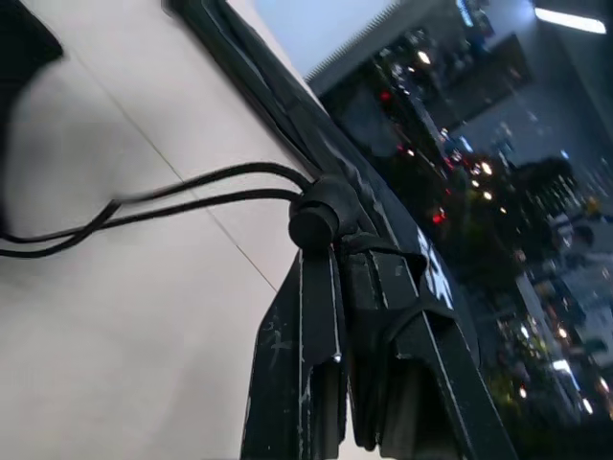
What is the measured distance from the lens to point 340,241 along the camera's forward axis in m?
0.086

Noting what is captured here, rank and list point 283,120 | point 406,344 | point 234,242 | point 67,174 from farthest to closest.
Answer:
point 283,120
point 234,242
point 67,174
point 406,344

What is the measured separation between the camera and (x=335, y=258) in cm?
8.1

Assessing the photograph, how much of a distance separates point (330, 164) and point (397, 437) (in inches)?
14.51

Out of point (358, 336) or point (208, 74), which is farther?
point (208, 74)

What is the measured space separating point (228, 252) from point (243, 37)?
24.7 centimetres

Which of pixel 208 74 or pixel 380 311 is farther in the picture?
pixel 208 74

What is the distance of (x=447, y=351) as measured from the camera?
2.44 inches

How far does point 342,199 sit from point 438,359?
39 mm

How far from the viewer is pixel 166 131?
0.288m

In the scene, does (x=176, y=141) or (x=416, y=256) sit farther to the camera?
(x=176, y=141)

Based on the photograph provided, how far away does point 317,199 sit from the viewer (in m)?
0.082

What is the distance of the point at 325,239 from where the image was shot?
3.11 inches

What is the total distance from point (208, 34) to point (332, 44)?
534 millimetres

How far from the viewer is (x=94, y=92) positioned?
0.248 metres

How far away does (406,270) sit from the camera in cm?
7.4

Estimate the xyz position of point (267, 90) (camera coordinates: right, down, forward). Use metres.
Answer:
(-0.036, -0.144, 0.395)

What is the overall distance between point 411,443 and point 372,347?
0.016 meters

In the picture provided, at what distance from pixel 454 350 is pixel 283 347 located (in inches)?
1.11

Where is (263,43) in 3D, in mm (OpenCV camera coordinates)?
(-43, -203, 415)

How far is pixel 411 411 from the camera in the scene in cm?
6.1

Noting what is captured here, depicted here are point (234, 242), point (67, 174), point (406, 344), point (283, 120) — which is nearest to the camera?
point (406, 344)

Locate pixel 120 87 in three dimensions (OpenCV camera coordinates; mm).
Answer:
(-131, -101, 271)
